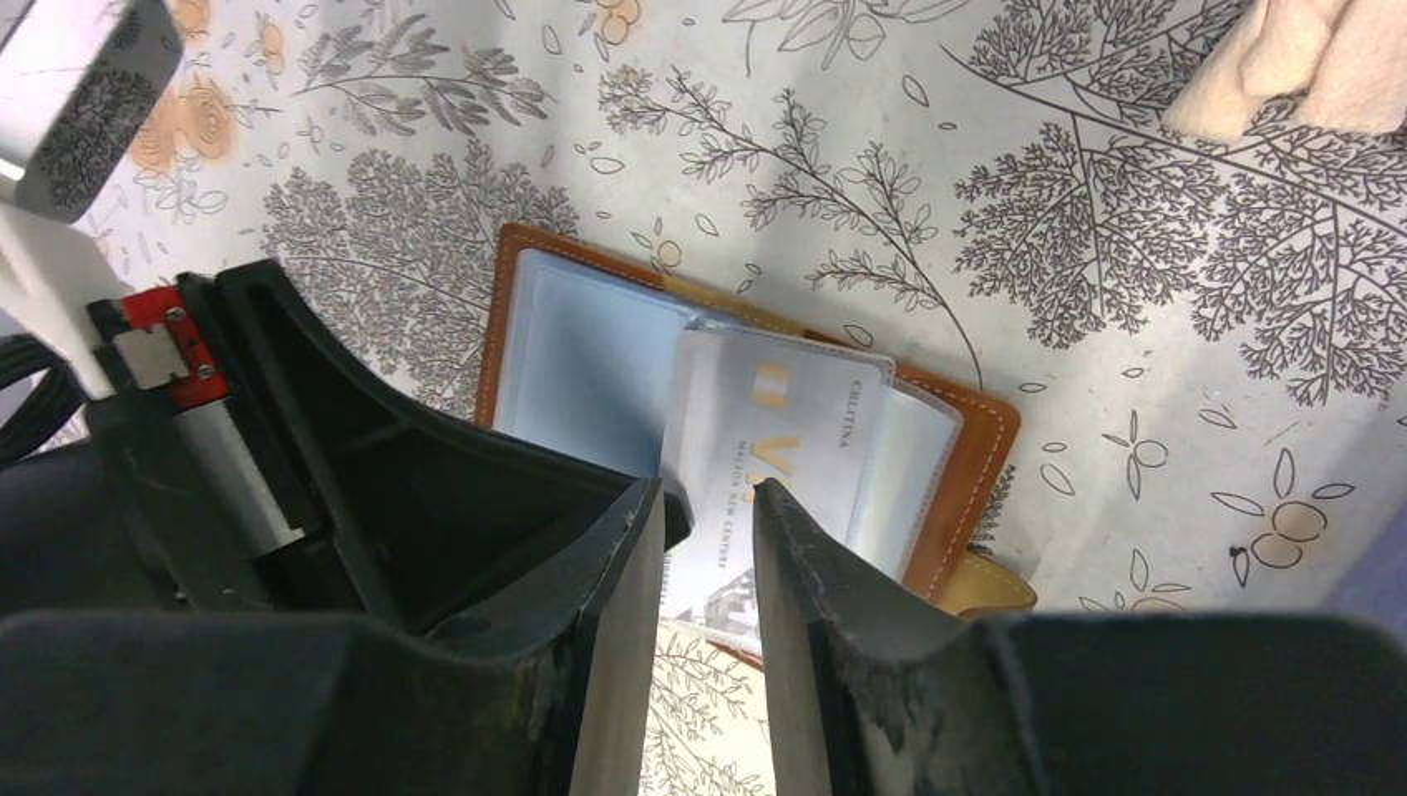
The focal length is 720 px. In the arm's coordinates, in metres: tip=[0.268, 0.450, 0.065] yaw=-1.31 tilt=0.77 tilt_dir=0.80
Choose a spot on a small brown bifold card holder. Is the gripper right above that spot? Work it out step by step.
Small brown bifold card holder: pixel (588, 314)
Where the gripper would land: (784, 439)
Offset right in the picture ~ -0.066 m
Offset up in the picture ~ 0.030 m
Picture right, in the arm's axes = (cos(yaw), sin(yaw)) = (cos(-1.31), sin(-1.31)) = (0.258, -0.966)
Picture up, in the arm's axes = (-sin(yaw), cos(yaw)) = (0.966, 0.258)
Move = offset right * picture right + offset up * picture up = -0.066 * (0.258, -0.966) + 0.030 * (0.966, 0.258) = (0.012, 0.071) m
Target = tip + move = (0.268, 0.450) + (0.012, 0.071) = (0.280, 0.521) m
Distance to move = sqrt(0.012**2 + 0.071**2) = 0.072 m
Lined up (within 0.02 m)? 0.072 >= 0.02, so no
